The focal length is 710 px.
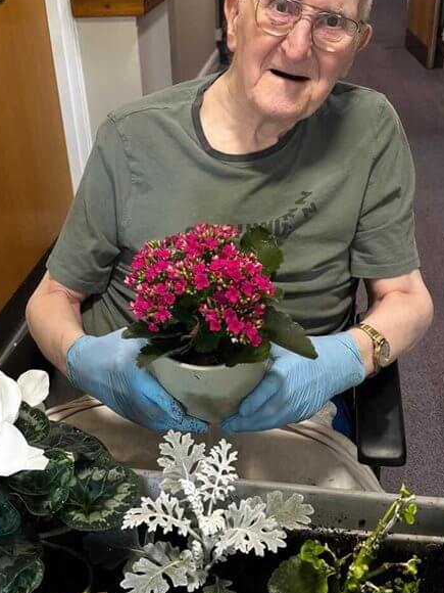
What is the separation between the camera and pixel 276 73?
103cm

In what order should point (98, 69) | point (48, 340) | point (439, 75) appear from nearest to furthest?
point (48, 340) < point (98, 69) < point (439, 75)

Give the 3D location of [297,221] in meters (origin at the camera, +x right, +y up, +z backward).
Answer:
(0.12, 0.12, -1.12)

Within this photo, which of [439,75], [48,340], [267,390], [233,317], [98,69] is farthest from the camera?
[439,75]

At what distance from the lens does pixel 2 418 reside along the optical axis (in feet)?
1.73

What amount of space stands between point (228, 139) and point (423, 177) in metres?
2.78

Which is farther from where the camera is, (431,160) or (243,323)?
(431,160)

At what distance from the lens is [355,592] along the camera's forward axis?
61cm

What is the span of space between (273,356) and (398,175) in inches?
20.8

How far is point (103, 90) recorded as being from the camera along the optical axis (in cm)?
285

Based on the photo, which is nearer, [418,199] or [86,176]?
[86,176]

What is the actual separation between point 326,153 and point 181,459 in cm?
66

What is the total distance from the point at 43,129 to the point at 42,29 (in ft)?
1.19

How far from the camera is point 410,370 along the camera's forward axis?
7.47ft

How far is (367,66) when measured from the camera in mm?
5755

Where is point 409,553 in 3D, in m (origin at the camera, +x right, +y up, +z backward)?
(0.16, -0.22, -0.63)

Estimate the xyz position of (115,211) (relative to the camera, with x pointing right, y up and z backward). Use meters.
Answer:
(-0.17, 0.14, -1.14)

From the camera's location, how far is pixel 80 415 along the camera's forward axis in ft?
3.50

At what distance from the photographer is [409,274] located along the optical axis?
1168 millimetres

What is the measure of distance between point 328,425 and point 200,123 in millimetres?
511

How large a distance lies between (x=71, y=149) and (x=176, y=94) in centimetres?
188

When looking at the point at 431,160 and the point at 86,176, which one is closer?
the point at 86,176

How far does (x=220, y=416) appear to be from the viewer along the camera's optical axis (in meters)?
0.71
